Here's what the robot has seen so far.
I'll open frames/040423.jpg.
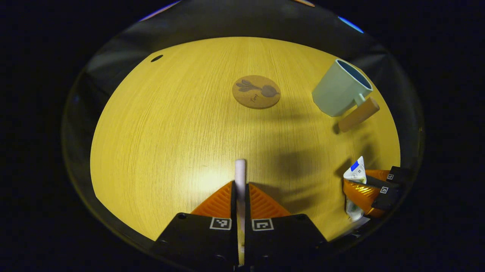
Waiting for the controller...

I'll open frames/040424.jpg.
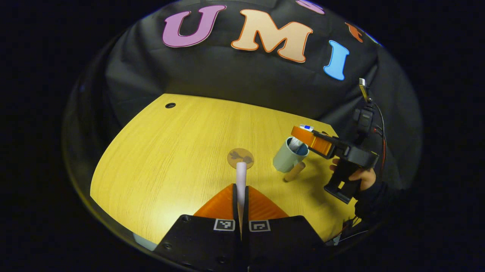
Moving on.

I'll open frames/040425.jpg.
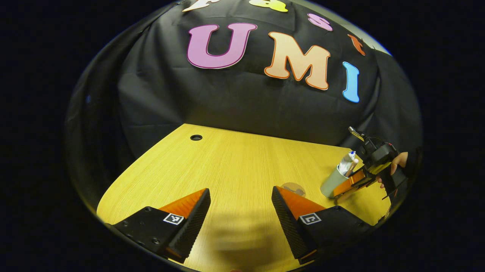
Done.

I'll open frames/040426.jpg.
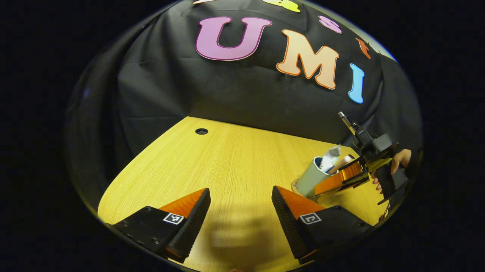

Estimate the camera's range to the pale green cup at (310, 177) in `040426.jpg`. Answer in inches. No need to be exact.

~10 inches

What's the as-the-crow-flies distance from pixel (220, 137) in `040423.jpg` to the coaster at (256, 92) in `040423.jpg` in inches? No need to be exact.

~4 inches

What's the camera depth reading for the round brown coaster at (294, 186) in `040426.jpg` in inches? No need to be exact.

~12 inches

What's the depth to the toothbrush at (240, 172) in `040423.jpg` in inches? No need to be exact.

~6 inches

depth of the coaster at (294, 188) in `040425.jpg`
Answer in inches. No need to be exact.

~13 inches

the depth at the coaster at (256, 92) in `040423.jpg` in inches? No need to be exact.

~7 inches

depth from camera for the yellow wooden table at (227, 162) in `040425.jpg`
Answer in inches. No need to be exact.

~16 inches

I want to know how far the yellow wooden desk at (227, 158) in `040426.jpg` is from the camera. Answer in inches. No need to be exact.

~15 inches

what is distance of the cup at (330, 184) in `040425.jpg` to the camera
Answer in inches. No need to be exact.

~11 inches

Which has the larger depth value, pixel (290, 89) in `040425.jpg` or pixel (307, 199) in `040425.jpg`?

pixel (290, 89) in `040425.jpg`

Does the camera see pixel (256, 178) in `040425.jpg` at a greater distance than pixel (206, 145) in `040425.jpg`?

no

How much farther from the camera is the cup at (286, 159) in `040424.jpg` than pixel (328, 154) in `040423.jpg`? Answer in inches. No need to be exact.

7 inches

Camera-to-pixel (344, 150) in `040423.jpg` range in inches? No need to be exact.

~7 inches

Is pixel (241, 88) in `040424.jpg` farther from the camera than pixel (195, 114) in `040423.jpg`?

yes

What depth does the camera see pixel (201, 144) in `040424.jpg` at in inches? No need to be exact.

~15 inches

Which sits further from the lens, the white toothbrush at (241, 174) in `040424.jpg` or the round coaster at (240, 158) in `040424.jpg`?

the round coaster

